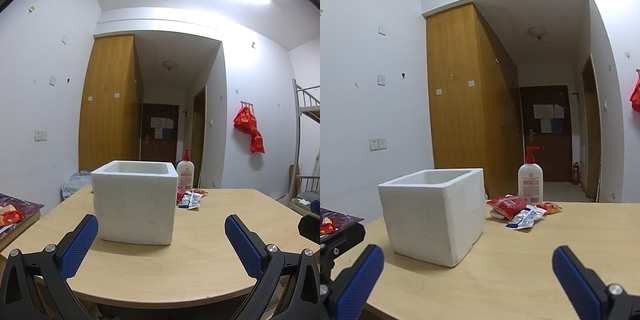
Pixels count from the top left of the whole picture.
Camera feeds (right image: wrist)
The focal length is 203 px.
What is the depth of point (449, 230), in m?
0.35
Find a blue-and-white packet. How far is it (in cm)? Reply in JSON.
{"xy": [525, 217], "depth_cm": 52.4}
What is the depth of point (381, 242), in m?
0.48
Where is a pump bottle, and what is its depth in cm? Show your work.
Position in the image: (530, 179)
Edge pixels: (517, 175), (543, 175)
Size in the image = 543 - 517 = 26 px
Real size ≈ 8.1 cm
Depth = focal length * real size / size in the image = 203 * 8.1 / 26 = 63.2 cm
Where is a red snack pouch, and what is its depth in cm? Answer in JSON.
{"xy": [504, 203], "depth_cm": 56.6}
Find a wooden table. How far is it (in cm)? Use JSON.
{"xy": [615, 260], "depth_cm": 30.2}
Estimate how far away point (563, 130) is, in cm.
374.7
